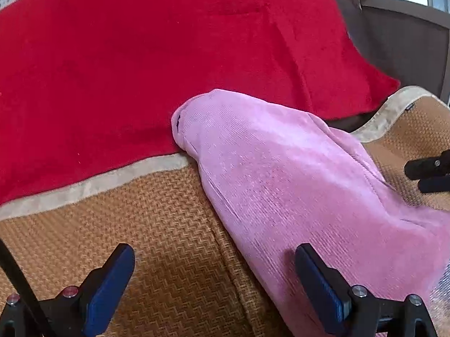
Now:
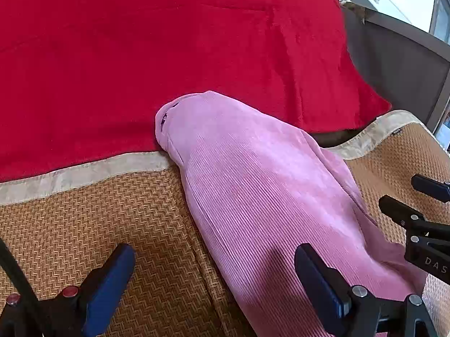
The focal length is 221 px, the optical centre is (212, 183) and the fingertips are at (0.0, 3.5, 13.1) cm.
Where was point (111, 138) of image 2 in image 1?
[132, 144]
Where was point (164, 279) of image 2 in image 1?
[190, 271]
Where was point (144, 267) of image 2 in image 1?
[170, 262]
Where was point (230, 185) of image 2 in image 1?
[246, 173]
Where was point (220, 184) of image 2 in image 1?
[237, 172]
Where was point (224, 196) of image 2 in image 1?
[241, 183]
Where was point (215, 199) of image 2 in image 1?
[233, 187]
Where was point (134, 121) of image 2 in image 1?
[152, 126]
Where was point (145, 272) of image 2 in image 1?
[170, 264]
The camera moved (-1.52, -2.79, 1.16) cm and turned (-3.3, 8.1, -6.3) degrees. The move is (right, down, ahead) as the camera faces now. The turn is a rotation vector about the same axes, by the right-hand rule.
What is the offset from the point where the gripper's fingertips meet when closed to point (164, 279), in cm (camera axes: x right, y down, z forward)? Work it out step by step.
Match in image 1: (190, 271)
Lens distortion: too large to triangulate
Depth ≈ 17.3 cm
Right of the camera ≈ -4.1 cm
Down from the camera ≈ 8.2 cm
Offset = (right, down, depth) - fingertips = (-4.1, 8.2, 17.3) - (0.0, 3.5, 13.1) = (-4.1, 4.7, 4.2) cm
Would closing now pinch that exact spot? no
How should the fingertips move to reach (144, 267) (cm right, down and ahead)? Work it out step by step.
Match in image 1: (170, 262)
Lens distortion: too large to triangulate
Depth ≈ 18.0 cm
Right of the camera ≈ -6.1 cm
Down from the camera ≈ 7.5 cm
Offset = (right, down, depth) - fingertips = (-6.1, 7.5, 18.0) - (0.0, 3.5, 13.1) = (-6.1, 4.0, 4.9) cm
Would closing now pinch that exact spot? no
